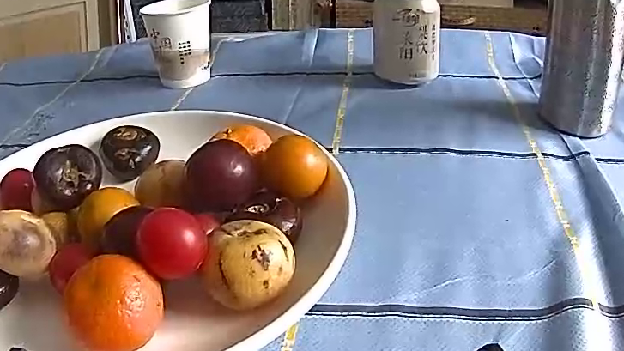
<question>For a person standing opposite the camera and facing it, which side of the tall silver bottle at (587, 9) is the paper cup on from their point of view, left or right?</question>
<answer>right</answer>
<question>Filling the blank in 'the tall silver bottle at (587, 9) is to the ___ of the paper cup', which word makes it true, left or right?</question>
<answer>right</answer>
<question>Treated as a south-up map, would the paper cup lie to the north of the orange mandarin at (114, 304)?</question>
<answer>no</answer>
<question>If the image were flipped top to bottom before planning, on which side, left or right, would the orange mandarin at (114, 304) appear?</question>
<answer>left</answer>
